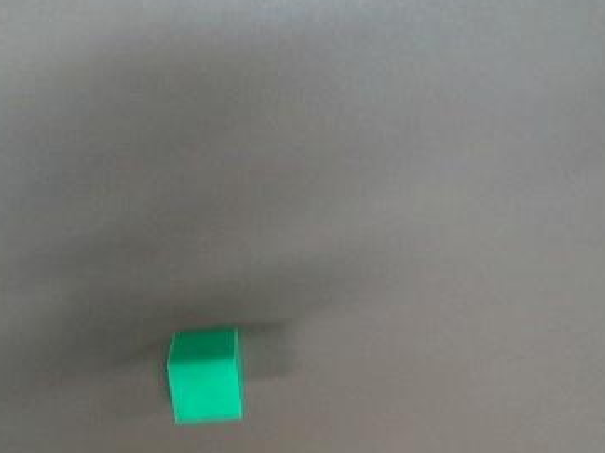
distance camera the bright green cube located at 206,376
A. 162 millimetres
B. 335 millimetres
B
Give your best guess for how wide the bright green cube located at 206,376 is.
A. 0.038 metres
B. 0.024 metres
A
